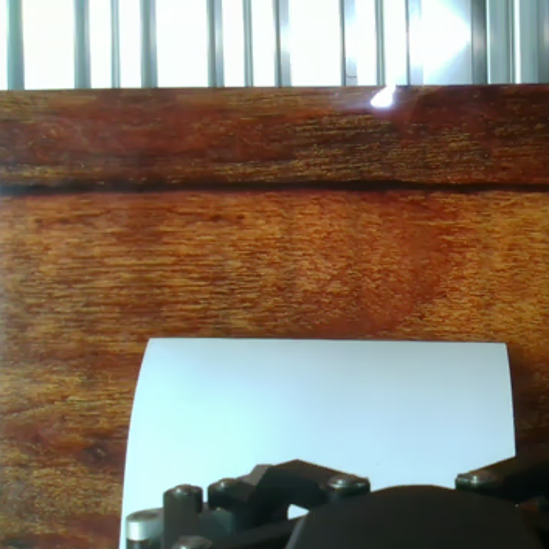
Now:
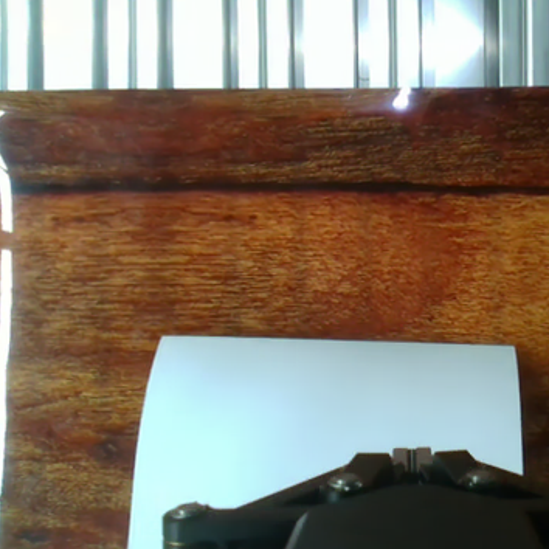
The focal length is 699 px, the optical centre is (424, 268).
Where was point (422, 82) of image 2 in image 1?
[410, 80]
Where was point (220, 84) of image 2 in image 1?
[206, 83]
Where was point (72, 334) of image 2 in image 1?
[57, 337]
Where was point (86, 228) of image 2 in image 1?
[70, 230]
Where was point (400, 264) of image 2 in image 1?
[391, 262]
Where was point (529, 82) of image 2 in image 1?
[517, 80]
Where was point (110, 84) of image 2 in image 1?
[93, 83]
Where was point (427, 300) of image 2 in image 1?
[417, 298]
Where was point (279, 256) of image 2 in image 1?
[268, 256]
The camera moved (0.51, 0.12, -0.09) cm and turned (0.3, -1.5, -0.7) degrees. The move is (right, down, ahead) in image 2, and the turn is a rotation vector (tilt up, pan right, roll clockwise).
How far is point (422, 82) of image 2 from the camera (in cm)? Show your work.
Same point in image 1: (410, 80)
Lens distortion: small
Corrected for the turn = (410, 80) rotated by (-0.3, 1.5, 0.7) degrees = (431, 84)
Parallax in x = 431 - 422 = 9 px, too small to triangulate
Estimated depth ≈ 42.3 cm
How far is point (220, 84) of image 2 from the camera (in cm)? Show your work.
Same point in image 1: (206, 83)
Lens distortion: small
Corrected for the turn = (206, 83) rotated by (-0.3, 1.5, 0.7) degrees = (228, 86)
Parallax in x = 228 - 220 = 8 px, too small to triangulate
Estimated depth ≈ 42.3 cm
